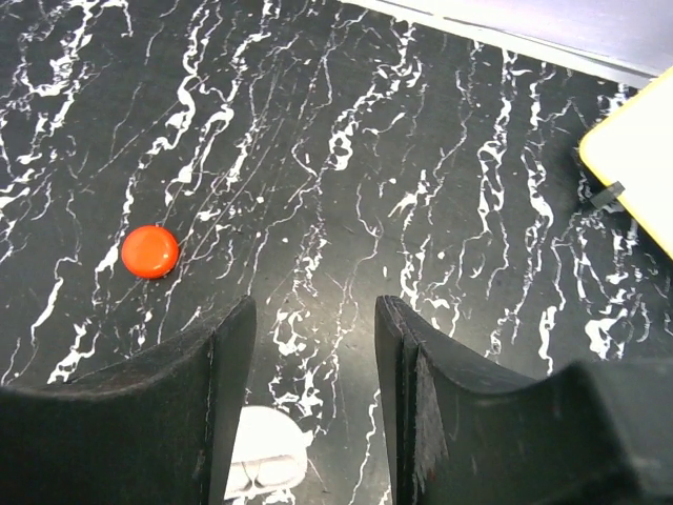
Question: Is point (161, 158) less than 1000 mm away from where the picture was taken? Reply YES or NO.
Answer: YES.

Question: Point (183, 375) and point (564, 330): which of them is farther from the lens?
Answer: Point (564, 330).

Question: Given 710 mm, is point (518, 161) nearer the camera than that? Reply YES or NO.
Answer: YES.

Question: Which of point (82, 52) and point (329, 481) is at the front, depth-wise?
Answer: Point (329, 481).

